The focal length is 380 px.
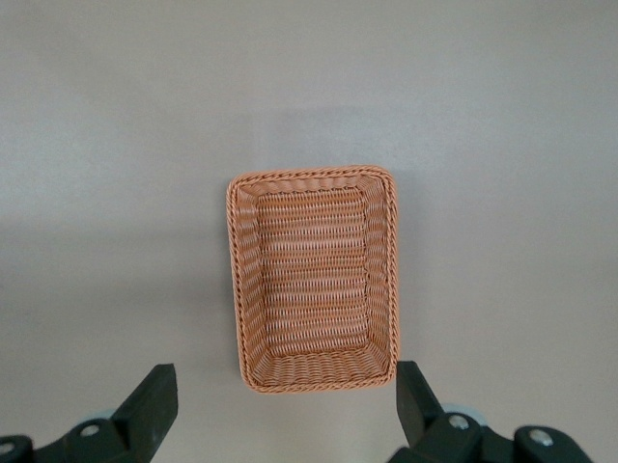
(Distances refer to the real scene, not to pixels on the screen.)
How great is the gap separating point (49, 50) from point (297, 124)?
1.285ft

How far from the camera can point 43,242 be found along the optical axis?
0.604 metres

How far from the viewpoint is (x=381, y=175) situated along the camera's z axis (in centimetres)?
52.9

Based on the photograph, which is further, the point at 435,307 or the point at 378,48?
the point at 435,307

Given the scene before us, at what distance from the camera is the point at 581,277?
61.4cm

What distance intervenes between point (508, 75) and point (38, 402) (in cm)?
94.5

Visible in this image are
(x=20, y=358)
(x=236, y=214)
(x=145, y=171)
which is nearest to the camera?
(x=236, y=214)

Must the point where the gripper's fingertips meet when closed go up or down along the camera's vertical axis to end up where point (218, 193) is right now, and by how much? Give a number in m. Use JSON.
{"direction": "up", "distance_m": 0.123}

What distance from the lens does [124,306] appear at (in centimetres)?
61.9

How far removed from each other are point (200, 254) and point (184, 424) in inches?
12.11

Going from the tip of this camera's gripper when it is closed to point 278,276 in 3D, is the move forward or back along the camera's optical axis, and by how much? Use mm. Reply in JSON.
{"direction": "forward", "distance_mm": 448}

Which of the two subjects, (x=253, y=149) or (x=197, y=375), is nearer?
(x=253, y=149)

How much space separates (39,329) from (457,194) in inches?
28.70

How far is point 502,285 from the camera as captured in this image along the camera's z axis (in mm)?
616

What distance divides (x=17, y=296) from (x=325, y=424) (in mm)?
565

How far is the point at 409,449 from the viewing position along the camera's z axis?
0.088m

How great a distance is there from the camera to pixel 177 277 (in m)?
0.612

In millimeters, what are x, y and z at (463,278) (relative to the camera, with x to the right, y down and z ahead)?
(252, 75, 615)

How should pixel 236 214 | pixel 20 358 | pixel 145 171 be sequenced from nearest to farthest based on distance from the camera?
pixel 236 214 → pixel 145 171 → pixel 20 358

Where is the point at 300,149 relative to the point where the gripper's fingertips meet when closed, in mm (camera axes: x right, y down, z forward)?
(-6, -189, 420)

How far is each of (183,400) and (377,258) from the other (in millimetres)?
413

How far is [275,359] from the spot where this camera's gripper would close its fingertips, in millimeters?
498

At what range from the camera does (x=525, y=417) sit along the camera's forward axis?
0.650m

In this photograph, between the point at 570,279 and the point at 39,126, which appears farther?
the point at 570,279

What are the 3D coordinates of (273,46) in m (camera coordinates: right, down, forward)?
(-0.057, -0.282, 0.562)

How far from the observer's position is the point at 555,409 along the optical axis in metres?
0.649

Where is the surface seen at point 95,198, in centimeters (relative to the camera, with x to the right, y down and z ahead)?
(-34.6, -5.6, 59.4)
